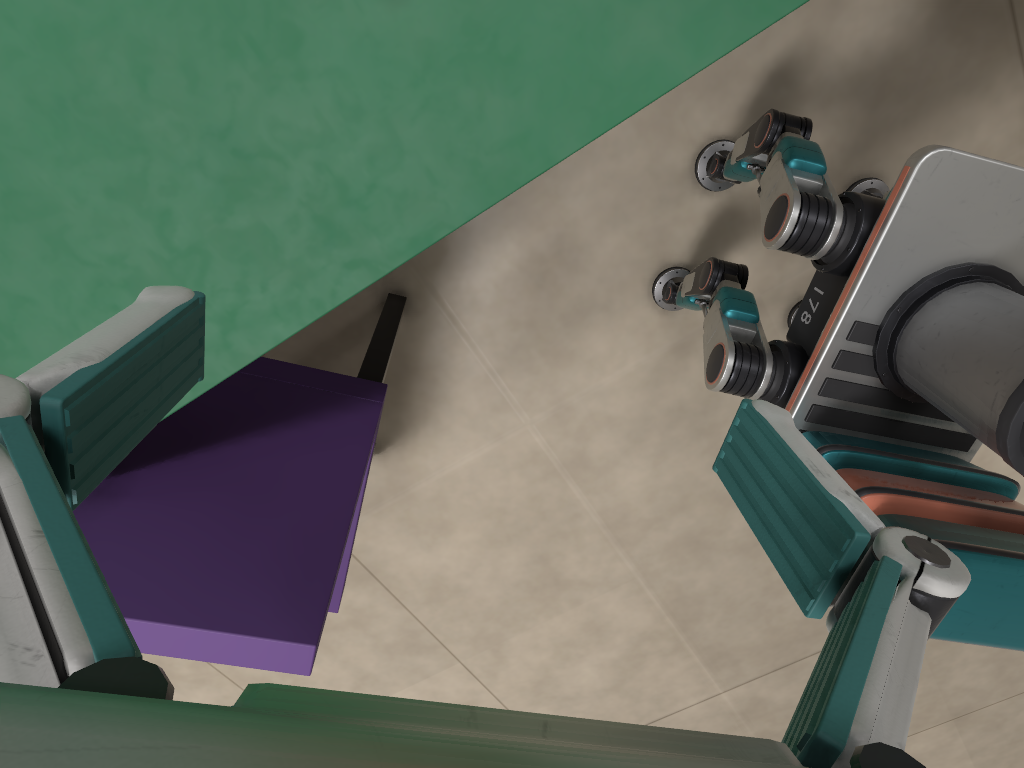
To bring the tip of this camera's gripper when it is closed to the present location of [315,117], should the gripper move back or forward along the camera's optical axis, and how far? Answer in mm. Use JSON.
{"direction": "forward", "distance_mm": 285}

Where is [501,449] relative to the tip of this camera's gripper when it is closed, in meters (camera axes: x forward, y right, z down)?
(1.366, -0.017, 0.160)

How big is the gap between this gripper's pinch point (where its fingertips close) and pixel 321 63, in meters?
0.373

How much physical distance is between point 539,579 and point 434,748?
1772mm

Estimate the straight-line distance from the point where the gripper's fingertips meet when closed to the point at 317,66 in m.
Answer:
0.374

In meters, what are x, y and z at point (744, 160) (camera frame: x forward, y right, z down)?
(1.053, 0.390, -0.375)

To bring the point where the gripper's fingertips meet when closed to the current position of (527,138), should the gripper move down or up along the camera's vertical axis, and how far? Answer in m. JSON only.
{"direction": "up", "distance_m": 0.185}

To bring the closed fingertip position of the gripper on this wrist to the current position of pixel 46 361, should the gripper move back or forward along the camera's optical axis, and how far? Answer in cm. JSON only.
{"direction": "back", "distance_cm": 5.8}

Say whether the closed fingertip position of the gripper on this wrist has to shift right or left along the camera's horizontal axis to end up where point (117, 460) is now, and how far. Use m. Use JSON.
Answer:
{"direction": "left", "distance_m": 0.071}

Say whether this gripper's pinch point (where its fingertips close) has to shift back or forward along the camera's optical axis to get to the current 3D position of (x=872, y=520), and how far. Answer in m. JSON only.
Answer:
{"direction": "back", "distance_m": 0.041}

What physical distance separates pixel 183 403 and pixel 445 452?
99.6 cm

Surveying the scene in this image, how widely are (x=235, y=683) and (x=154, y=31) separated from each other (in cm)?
192.8

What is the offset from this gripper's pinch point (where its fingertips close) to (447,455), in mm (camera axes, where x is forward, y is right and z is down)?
(1366, -150, 175)

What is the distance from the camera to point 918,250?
30.41 inches

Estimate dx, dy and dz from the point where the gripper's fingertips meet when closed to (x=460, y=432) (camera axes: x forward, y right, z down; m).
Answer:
(1.338, -0.116, 0.116)

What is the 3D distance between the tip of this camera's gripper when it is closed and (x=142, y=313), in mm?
82

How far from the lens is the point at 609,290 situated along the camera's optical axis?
4.473 ft

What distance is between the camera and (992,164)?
28.69 inches

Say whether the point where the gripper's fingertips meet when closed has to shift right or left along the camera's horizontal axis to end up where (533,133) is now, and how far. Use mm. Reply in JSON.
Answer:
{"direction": "right", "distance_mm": 24}

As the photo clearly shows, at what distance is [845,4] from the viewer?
3.723ft
